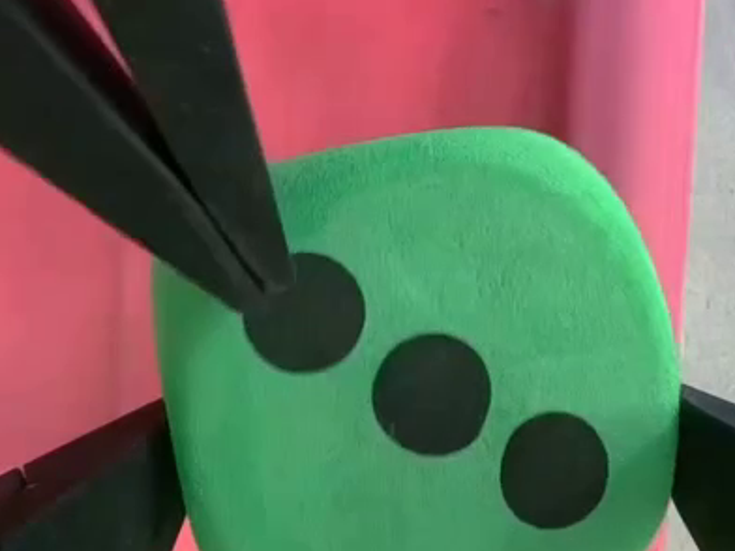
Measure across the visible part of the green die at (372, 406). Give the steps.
True size ≈ 7.6 cm
Edge pixels: (175, 446), (675, 346)
Apparent size = √((675 - 175)² + (446 - 346)²) = 510 px
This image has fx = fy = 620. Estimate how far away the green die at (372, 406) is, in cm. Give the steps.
Depth = focal length × true size / apparent size = 620 × 7.6 / 510 = 9.2 cm
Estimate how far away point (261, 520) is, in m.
0.088
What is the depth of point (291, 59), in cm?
18.7
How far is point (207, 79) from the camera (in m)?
0.060
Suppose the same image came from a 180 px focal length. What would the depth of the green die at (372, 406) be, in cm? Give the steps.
Depth = focal length × true size / apparent size = 180 × 7.6 / 510 = 2.7 cm
